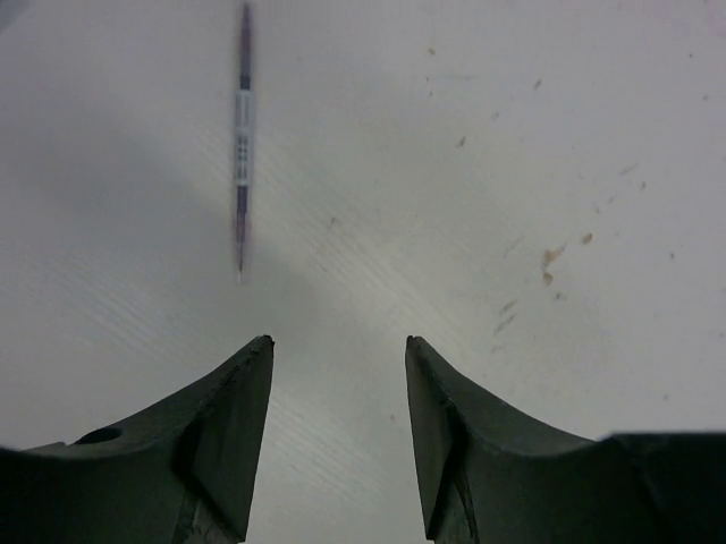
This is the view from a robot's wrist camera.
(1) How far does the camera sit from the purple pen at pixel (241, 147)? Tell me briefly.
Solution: Around 23.5 cm.
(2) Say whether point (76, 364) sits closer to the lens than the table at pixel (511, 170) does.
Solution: yes
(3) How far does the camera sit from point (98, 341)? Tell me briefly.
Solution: The camera is 23.0 cm from point (98, 341).
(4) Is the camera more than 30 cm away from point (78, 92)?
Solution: no
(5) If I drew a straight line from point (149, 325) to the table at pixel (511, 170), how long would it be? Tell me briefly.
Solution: Best guess: 22.7 cm.
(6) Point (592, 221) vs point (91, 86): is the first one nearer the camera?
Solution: no
